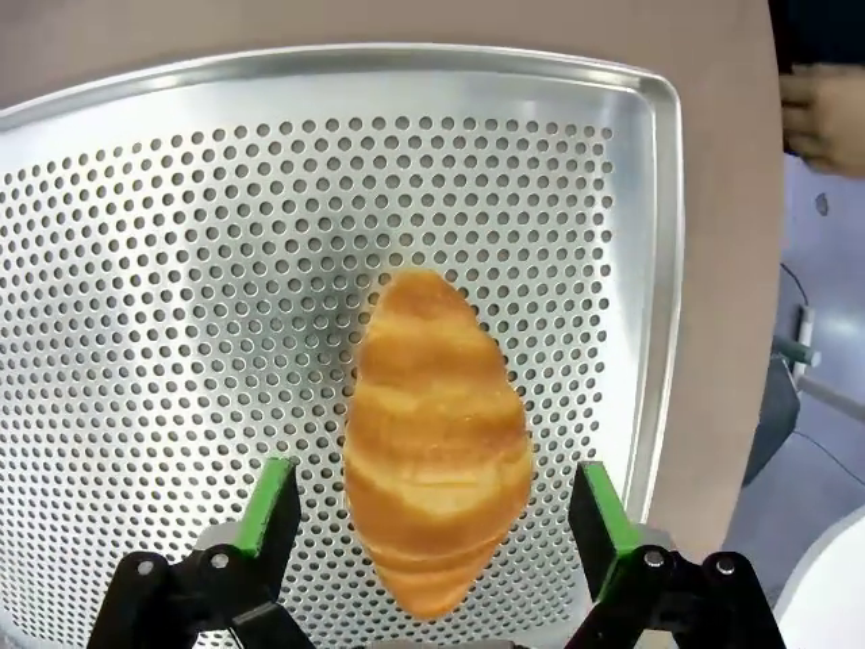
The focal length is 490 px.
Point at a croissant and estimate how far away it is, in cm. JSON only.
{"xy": [437, 440], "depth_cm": 14.6}
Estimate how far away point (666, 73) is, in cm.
17.4
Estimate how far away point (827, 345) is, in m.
1.419
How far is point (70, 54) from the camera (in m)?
0.129
